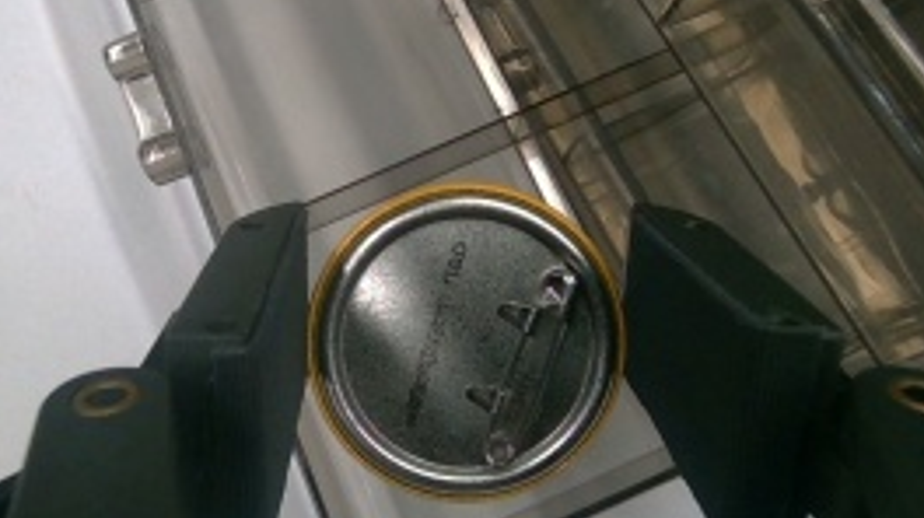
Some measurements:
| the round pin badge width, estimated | 0.03 m. |
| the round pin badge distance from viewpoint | 0.09 m. |
